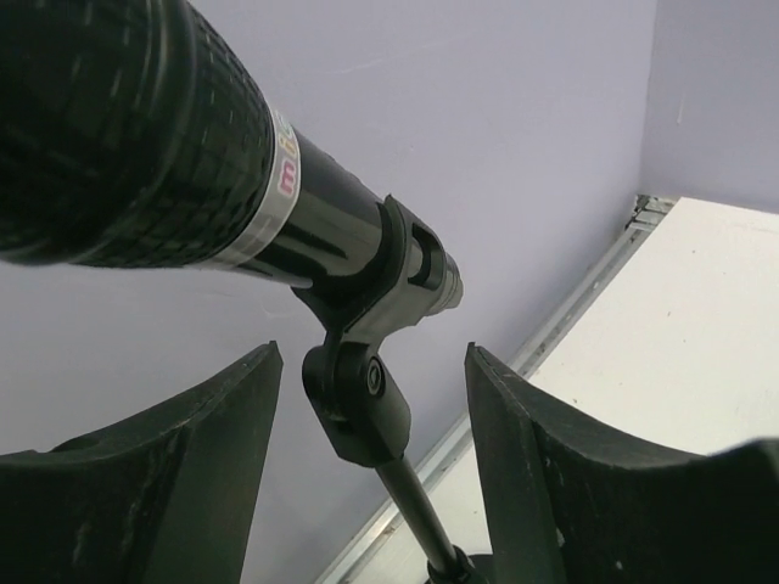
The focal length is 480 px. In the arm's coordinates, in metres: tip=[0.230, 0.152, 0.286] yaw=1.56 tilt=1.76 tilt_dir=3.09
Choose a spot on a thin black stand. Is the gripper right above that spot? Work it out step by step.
Thin black stand: pixel (414, 505)
Where the gripper would land: (372, 357)
Offset right in the image ~ 0.001 m
Offset up in the image ~ -0.015 m
Image right, in the arm's axes = (cos(yaw), sin(yaw)) = (cos(1.56), sin(1.56)) = (0.011, 1.000)
Image up, in the arm's axes = (-sin(yaw), cos(yaw)) = (-1.000, 0.011)
Move = offset right * image right + offset up * image up = 0.001 * (0.011, 1.000) + (-0.015) * (-1.000, 0.011) = (0.015, 0.001) m
Target = tip + move = (0.230, 0.152) + (0.015, 0.001) = (0.245, 0.153) m
Length of the move = sqrt(0.015**2 + 0.001**2) = 0.015 m
Lined up (within 0.02 m)? 0.015 < 0.02, so yes
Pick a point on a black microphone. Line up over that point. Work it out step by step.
Black microphone: pixel (134, 134)
Where the gripper would land: (372, 357)
Offset right in the image ~ -0.006 m
Offset up in the image ~ -0.046 m, after correcting for the viewing angle (in raw pixels, the point is above the landing spot)
Image right, in the arm's axes = (cos(yaw), sin(yaw)) = (cos(1.56), sin(1.56)) = (0.011, 1.000)
Image up, in the arm's axes = (-sin(yaw), cos(yaw)) = (-1.000, 0.011)
Move = offset right * image right + offset up * image up = -0.006 * (0.011, 1.000) + (-0.046) * (-1.000, 0.011) = (0.046, -0.007) m
Target = tip + move = (0.230, 0.152) + (0.046, -0.007) = (0.276, 0.145) m
Length of the move = sqrt(0.046**2 + (-0.007)**2) = 0.047 m
Lined up to begin with (within 0.02 m)? 0.047 >= 0.02, so no
